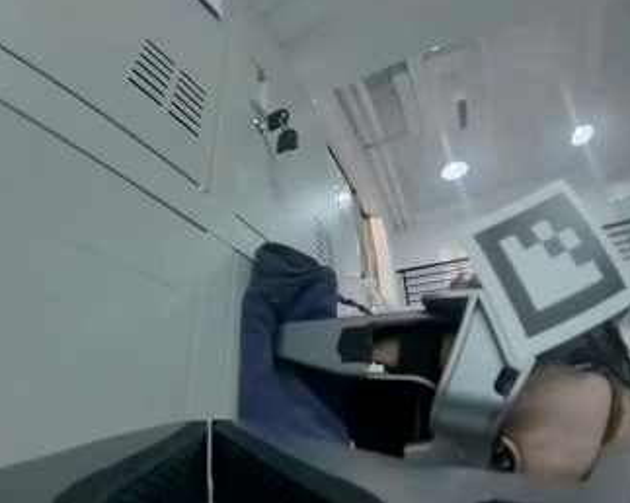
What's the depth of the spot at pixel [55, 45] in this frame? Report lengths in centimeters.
About 9.8 centimeters from the camera.
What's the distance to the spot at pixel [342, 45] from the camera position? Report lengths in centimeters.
About 126.9 centimeters.
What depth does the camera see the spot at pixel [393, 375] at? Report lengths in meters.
Close to 0.149 meters.
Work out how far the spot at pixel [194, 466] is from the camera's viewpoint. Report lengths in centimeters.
Close to 8.1 centimeters.
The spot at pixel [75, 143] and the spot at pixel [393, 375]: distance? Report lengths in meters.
My estimate is 0.195 meters.
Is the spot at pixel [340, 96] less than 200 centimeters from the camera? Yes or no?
No.
